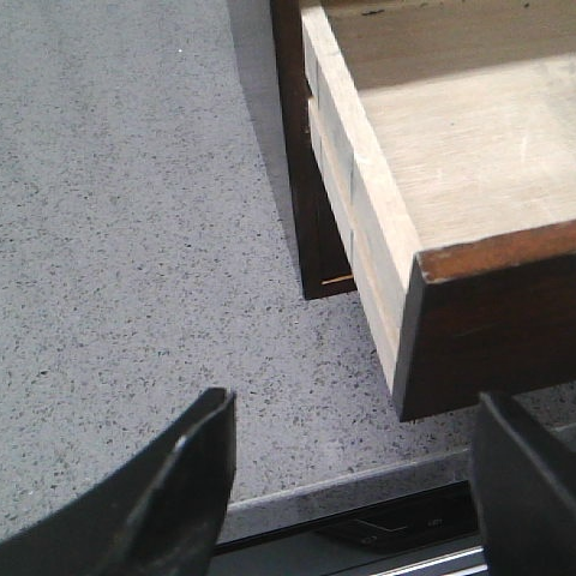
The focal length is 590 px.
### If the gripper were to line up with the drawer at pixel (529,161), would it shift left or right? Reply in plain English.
With the gripper as reference, the drawer at pixel (529,161) sits to the right.

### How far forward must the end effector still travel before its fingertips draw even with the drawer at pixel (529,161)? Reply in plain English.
For the fingertips to be even with the drawer at pixel (529,161), the arm must advance 0.165m.

